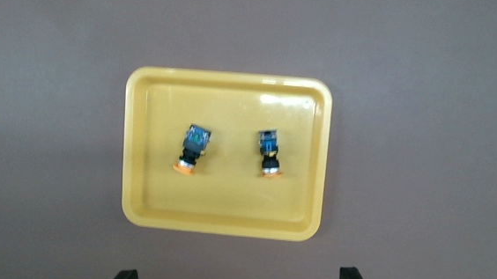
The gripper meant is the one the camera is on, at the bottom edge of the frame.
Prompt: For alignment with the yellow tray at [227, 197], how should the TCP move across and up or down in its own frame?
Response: 44 millimeters to the left / 71 millimeters down.

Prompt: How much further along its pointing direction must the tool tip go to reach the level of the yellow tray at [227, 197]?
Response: 419 millimeters.

